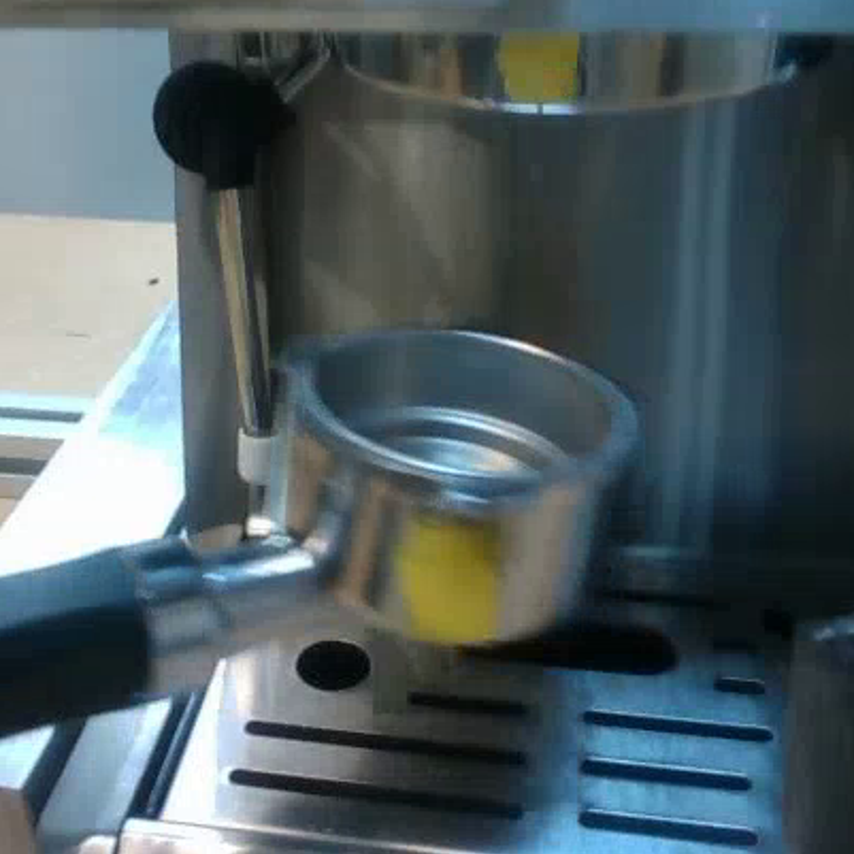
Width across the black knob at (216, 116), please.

2.7 centimeters

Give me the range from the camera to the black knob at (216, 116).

31.0 centimeters

